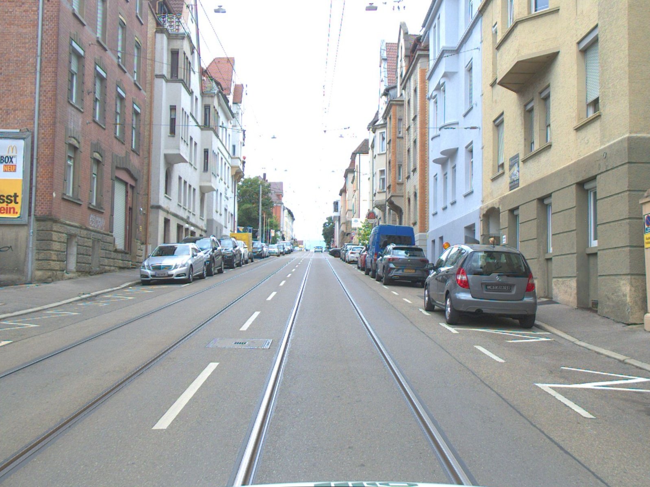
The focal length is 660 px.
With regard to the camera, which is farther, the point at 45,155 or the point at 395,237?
the point at 395,237

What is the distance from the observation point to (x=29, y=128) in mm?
22047

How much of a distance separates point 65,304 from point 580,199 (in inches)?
516

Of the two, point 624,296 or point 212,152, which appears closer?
point 624,296

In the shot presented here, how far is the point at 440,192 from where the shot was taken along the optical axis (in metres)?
33.1

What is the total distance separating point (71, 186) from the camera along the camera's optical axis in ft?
79.3

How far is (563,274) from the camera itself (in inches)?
642

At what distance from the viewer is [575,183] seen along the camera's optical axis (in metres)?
15.6

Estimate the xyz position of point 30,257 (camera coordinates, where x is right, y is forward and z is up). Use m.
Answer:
(-9.72, 21.76, -0.45)

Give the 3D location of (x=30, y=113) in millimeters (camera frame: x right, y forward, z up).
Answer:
(-9895, 22115, 4164)

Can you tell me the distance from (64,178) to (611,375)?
19652 millimetres

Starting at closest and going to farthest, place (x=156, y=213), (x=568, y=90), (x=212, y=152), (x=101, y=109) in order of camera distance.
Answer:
(x=568, y=90), (x=101, y=109), (x=156, y=213), (x=212, y=152)

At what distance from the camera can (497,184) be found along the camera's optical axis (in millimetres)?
22559

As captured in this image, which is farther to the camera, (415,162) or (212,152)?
(212,152)

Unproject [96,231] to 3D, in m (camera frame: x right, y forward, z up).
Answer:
(-9.01, 25.96, 0.43)

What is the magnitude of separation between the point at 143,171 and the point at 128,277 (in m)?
8.38

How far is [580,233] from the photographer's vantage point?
15.4m

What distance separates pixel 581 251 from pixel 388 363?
8542 mm

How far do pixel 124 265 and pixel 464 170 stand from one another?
51.3ft

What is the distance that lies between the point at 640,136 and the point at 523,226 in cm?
675

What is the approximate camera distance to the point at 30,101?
72.6ft

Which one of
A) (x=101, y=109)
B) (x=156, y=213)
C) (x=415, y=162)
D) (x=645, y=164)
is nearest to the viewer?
(x=645, y=164)

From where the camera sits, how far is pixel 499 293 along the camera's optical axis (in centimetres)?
1282
